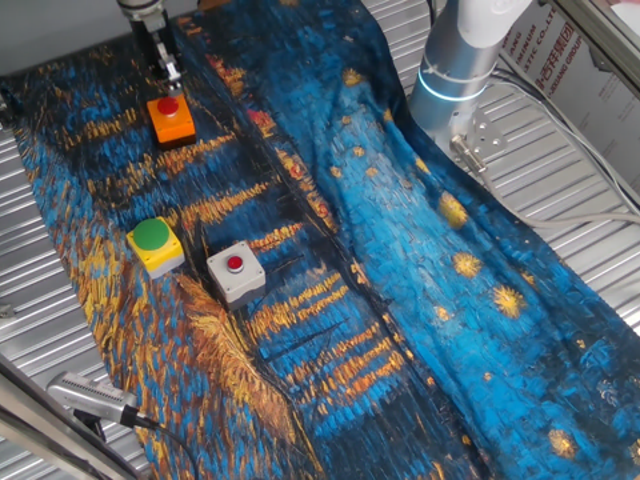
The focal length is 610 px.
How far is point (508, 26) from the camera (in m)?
0.95
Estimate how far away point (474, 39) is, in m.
0.96
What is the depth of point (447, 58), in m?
1.01
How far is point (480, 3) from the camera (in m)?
0.89
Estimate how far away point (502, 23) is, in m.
0.93
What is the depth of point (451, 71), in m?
1.03
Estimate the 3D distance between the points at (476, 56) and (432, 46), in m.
0.08
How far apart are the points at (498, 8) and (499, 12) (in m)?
0.009
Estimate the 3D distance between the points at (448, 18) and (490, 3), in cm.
8.5
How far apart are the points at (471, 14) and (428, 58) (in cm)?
15.1
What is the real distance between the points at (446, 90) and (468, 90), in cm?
3.8
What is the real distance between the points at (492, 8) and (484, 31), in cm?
4.6
